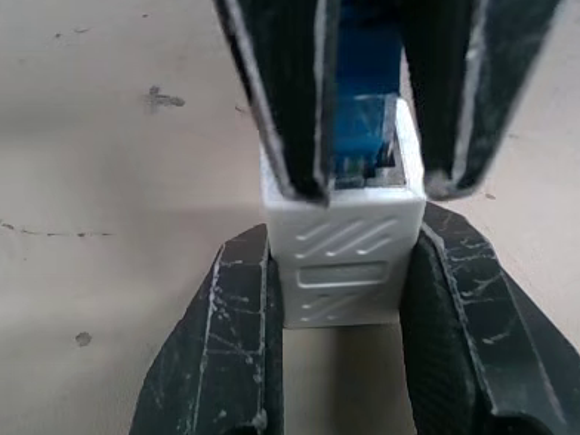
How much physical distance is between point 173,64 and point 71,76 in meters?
0.021

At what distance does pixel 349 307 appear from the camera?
0.089m

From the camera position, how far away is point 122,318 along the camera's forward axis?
91 millimetres

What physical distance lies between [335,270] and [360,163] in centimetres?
1.7

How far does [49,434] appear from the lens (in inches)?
3.22

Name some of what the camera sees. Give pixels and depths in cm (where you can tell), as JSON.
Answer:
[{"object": "white coupler", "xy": [339, 267], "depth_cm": 8.1}, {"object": "blue cable", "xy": [361, 22]}]

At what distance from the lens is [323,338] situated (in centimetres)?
9.0

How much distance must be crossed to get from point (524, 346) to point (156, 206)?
0.065 m

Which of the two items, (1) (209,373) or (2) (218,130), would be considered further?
(2) (218,130)

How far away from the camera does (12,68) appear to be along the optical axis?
12.0 centimetres

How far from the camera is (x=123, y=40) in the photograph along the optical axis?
0.125m

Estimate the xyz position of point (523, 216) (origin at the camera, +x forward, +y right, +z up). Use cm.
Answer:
(10.3, 4.1, 0.0)

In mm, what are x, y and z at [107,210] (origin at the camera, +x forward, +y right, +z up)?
(102, -32, 1)

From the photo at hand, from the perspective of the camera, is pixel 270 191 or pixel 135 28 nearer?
pixel 270 191

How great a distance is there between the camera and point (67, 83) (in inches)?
4.66

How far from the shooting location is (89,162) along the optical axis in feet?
0.354

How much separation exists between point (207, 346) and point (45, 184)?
2.25 inches

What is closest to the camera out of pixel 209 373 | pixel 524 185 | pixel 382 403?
pixel 209 373
